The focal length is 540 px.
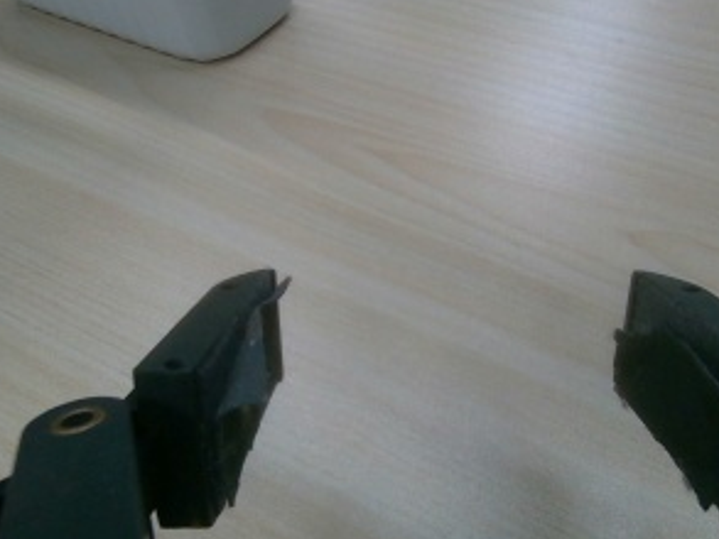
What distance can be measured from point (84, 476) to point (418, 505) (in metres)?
0.091

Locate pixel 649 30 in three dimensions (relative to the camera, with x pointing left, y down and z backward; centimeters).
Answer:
(-13.7, -11.3, -24.0)

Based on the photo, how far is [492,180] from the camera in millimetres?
190

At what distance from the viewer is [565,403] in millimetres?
139

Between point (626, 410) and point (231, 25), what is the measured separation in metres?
0.215

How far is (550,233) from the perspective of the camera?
0.173 meters

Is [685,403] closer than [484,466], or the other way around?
[685,403]

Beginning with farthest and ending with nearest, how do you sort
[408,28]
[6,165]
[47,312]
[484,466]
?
1. [408,28]
2. [6,165]
3. [47,312]
4. [484,466]

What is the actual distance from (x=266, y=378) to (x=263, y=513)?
0.057 metres

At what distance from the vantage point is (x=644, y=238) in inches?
6.65

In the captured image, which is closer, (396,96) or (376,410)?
(376,410)

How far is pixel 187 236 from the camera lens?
185mm

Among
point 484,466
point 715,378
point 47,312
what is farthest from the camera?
point 47,312

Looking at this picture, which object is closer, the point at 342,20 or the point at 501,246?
the point at 501,246

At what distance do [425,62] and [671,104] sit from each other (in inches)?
4.11

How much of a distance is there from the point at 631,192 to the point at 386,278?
0.308 ft

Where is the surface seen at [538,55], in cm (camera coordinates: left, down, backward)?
(-8.1, -9.6, -23.3)

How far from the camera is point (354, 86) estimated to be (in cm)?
22.7

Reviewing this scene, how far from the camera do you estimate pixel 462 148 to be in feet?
0.658

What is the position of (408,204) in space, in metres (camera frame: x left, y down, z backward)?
(-0.018, -0.023, -0.186)

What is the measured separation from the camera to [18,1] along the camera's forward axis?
28.7cm

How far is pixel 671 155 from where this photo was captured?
7.50 inches
